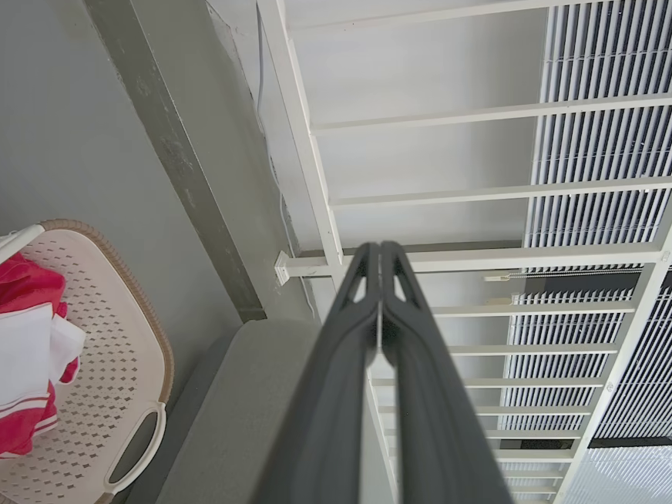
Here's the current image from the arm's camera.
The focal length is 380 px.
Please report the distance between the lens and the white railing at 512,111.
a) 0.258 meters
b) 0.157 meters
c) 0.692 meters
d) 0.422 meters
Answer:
c
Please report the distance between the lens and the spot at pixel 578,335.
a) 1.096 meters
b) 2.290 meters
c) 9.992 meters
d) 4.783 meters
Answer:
a
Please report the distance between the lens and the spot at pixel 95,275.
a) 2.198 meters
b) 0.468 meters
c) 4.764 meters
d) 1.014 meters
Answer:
b
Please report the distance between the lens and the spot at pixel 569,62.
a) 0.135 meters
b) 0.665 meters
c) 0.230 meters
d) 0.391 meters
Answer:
b
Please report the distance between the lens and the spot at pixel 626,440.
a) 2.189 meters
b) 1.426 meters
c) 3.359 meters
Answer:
b
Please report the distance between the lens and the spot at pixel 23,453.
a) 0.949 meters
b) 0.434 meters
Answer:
b
